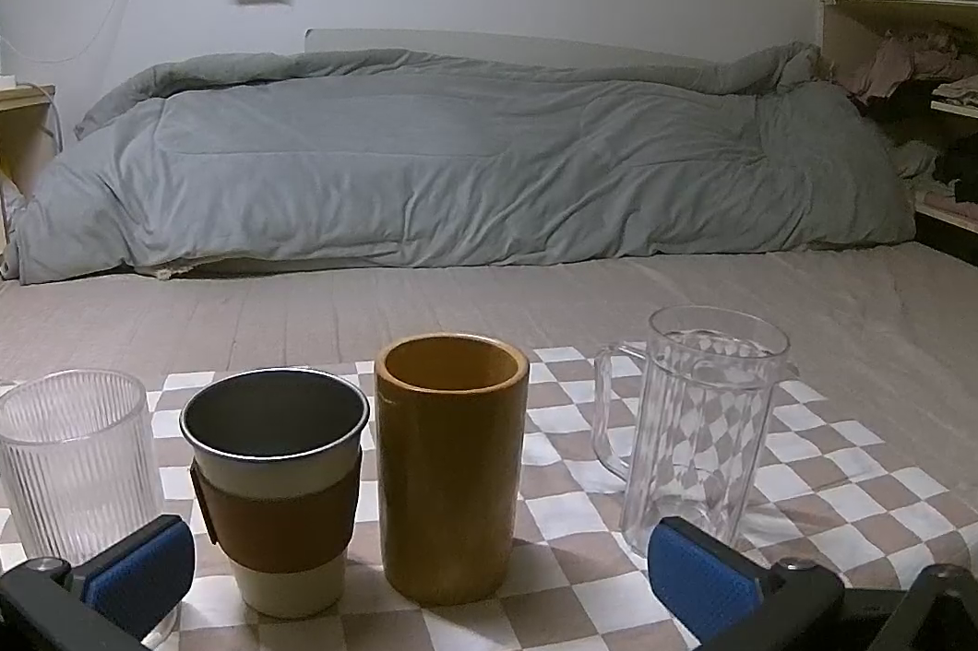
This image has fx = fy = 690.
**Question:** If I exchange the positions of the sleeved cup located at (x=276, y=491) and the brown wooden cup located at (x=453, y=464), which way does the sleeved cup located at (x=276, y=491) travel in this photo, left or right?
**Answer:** Right

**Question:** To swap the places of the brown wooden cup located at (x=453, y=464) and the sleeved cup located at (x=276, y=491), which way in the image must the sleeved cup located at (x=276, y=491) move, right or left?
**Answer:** Right

